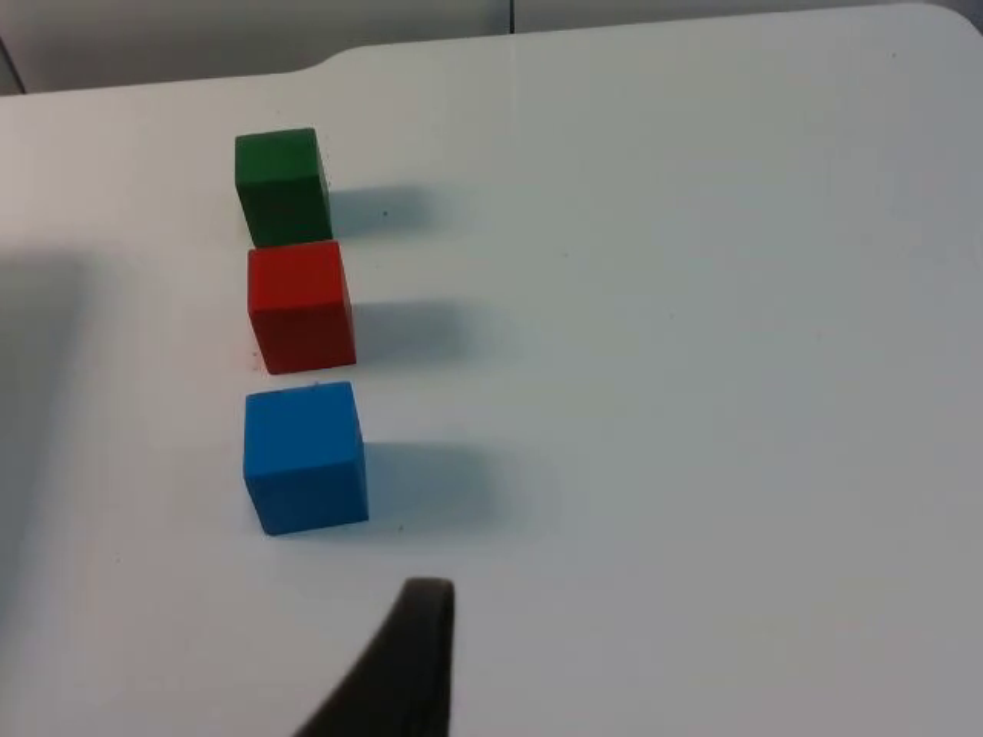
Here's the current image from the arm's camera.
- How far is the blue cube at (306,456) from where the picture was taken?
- 16.2 inches.
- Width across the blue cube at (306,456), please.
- 2.0 inches.
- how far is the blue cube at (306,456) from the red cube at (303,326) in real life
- 3.9 inches.
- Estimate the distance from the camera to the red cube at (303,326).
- 19.1 inches.
